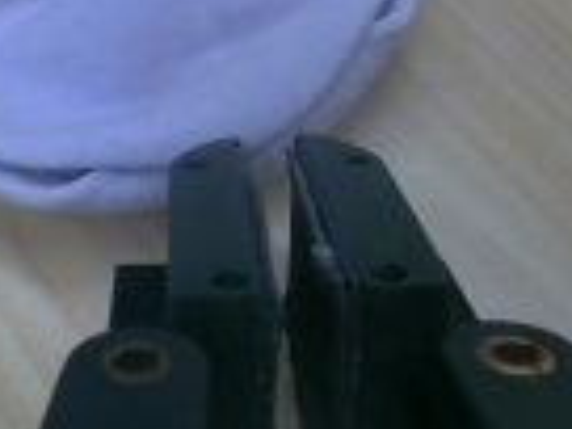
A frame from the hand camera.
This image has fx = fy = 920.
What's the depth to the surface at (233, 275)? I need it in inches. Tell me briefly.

Around 2.9 inches.

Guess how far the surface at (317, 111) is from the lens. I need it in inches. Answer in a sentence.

It's roughly 4.3 inches from the lens.

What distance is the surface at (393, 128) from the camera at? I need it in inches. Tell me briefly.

Close to 5.1 inches.

